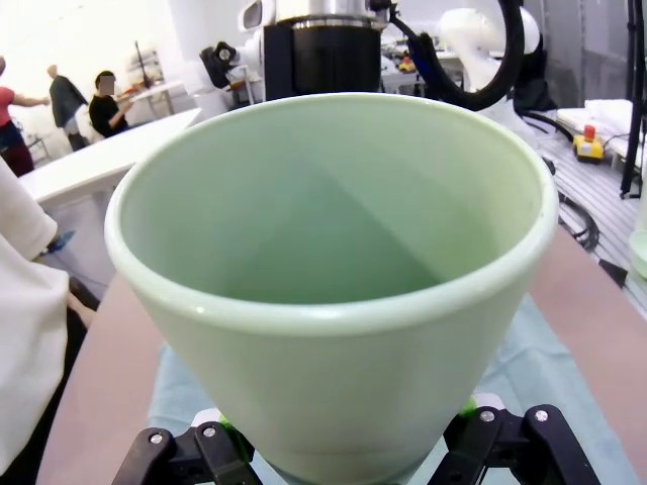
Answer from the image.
Taking depth into account, point 528,428 and point 82,215 are 149 inches apart.
Of point 82,215 and point 577,384, the shallower in depth is point 577,384.
The depth of point 548,390 is 9 inches.
The camera is separated from point 270,33 by 9 inches.
The depth at point 250,236 is 5 inches.
Point 528,428 has a depth from the camera of 3 inches.
The real-world distance between point 406,305 and point 250,236 is approximately 3 inches.
The range from the camera to point 406,305 is 2 inches.
